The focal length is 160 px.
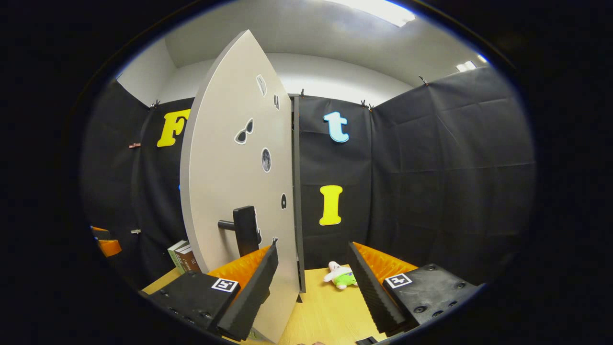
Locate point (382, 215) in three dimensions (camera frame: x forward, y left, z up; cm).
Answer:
(90.4, -50.3, -30.0)

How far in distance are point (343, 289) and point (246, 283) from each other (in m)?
0.61

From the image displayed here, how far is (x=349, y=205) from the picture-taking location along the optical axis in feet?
3.31

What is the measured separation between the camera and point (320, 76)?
111.2 centimetres

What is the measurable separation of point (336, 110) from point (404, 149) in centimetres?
58.4

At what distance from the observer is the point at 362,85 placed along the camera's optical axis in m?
1.24

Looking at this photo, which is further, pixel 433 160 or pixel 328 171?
pixel 328 171

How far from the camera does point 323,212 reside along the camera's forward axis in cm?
96.5

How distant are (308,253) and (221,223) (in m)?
0.96

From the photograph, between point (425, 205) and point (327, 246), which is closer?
point (425, 205)

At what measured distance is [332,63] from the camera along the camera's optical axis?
1.19 metres

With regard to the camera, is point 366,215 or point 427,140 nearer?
point 427,140

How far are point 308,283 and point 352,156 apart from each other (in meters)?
0.92

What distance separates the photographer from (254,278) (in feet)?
0.27

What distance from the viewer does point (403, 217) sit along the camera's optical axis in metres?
0.73

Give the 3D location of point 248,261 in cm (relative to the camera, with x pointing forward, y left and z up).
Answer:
(10.5, 5.0, -8.3)

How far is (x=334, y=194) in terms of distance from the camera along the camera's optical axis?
3.242 ft
